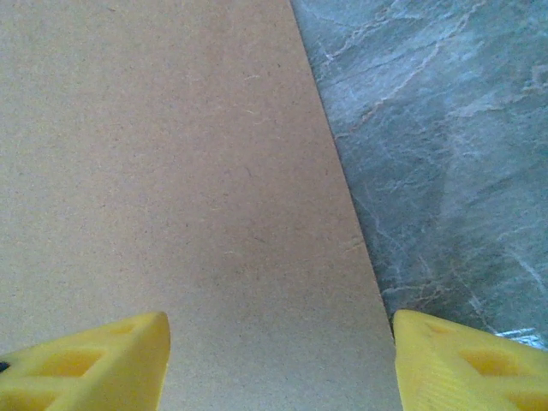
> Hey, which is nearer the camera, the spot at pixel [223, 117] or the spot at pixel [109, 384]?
the spot at pixel [109, 384]
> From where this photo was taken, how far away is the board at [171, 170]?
10.4 centimeters
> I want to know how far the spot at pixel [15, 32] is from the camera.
11.3 centimeters
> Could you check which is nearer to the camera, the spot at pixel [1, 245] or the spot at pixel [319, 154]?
the spot at pixel [319, 154]
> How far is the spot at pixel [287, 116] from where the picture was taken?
9.0 centimeters
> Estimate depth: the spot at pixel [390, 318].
9.2 centimeters
